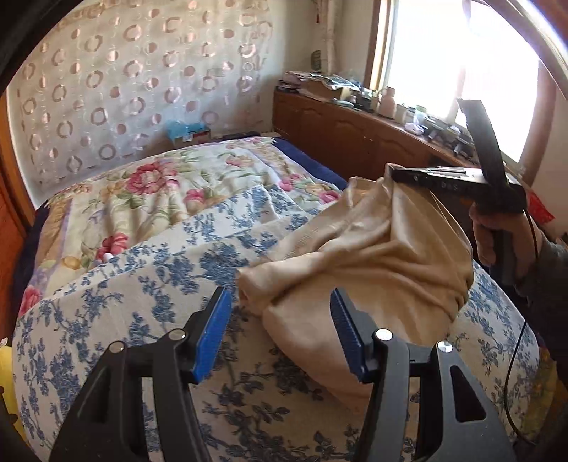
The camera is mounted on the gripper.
Prompt: Looking at this photo, what's the depth of point [298, 140] in metres?
Response: The camera is 1.75 m from point [298, 140].

Prompt: I want to know how far point [230, 81] is from the camera. Answer in metres.
Response: It's 1.44 m away.

Prompt: From the camera, how far is point [196, 83] in metres?
Response: Its depth is about 1.32 m.

